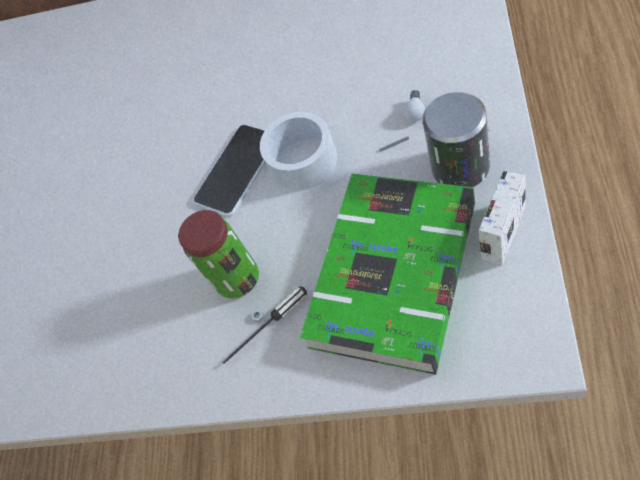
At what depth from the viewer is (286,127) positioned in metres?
0.994

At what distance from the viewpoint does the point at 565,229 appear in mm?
1777

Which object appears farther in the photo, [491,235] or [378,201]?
[378,201]

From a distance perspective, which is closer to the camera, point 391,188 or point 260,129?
point 391,188

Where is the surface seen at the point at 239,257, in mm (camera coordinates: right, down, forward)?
(-95, 21, 863)

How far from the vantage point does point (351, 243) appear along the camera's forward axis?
2.890 ft

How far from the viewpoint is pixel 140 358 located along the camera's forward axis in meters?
0.914

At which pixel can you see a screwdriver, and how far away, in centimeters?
(277, 313), 88.3 centimeters

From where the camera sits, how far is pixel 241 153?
1.025 metres

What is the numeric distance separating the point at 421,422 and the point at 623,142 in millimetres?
883

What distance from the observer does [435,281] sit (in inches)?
32.70

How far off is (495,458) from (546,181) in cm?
71.2

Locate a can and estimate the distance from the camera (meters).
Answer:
(457, 139), 0.829 meters

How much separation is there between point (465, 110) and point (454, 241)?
152mm

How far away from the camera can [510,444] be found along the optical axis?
1.567 m

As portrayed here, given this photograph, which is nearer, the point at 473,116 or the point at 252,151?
the point at 473,116

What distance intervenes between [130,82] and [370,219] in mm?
507

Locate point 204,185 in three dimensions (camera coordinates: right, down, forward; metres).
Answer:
(-0.161, -0.076, 1.013)

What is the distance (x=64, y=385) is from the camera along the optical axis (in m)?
0.921
